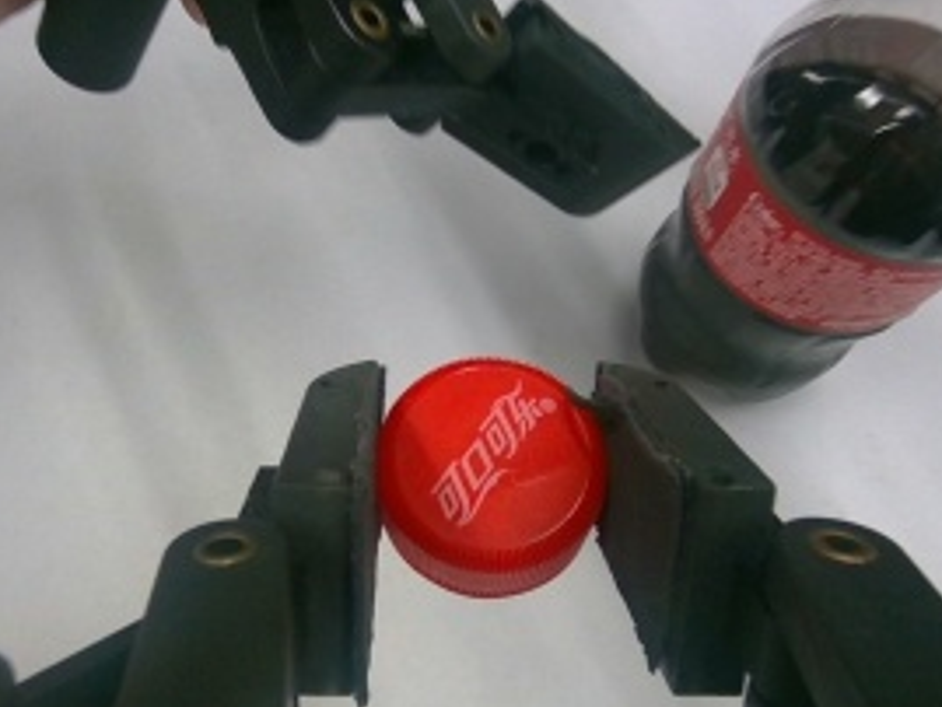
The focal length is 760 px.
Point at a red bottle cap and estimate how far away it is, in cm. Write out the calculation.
Location: (492, 474)
Edge pixels: (492, 358), (492, 596)
Apparent span = 596 − 358 = 238 px
True span ≈ 2.8 cm
Distance from the camera = focal length × true span / apparent span = 760 × 2.8 / 238 = 8.9 cm
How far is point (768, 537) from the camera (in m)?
0.072
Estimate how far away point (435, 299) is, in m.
0.249
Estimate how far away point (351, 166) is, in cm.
26.6
